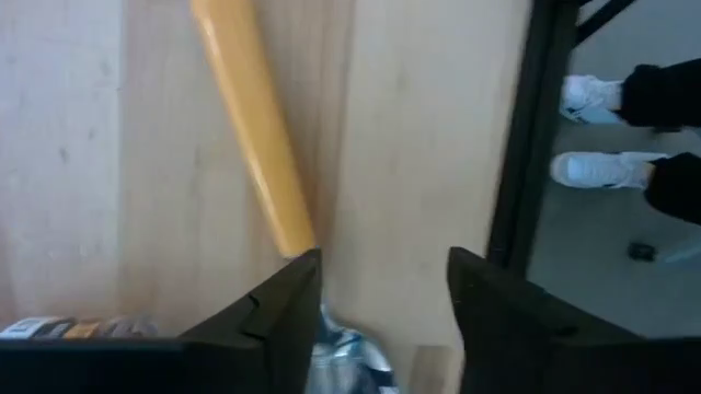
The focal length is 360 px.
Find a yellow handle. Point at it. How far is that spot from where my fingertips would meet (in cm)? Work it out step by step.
Where the fingertips would meet: at (386, 262), depth ≈ 11.0 cm
Yellow handle: at (268, 174), depth ≈ 12.2 cm
Ahead = object depth − fingertip depth = 12.2 − 11.0 = 1.2 cm
Right of the fingertips ≈ -3.9 cm
Down from the fingertips ≈ -2.8 cm
Distance = √(ahead² + right² + down²) = √(1.2² + (-3.9)² + (-2.8)²) = 4.9 cm
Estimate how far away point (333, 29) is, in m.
0.124
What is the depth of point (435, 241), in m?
0.142
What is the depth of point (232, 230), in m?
0.132
